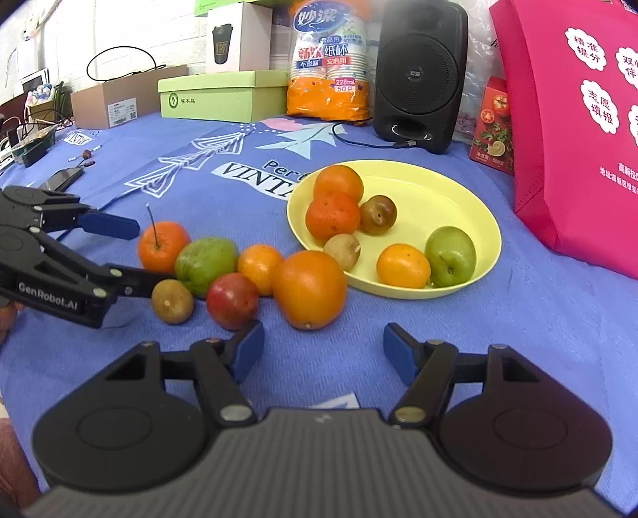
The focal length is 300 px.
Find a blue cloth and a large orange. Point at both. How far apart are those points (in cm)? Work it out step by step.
Blue cloth: pixel (568, 313), depth ≈ 17.0 cm
Large orange: pixel (337, 177), depth ≈ 24.0 cm
Gap in the image plane ≈ 21.2 cm
Depth gap = 24.0 − 17.0 = 7.0 cm
Distance = √(gap in the image plane² + depth gap²) = √(21.2² + 7.0²) = 22.3 cm
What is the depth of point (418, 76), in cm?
33.0
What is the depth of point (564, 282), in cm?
19.5
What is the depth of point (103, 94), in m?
0.455
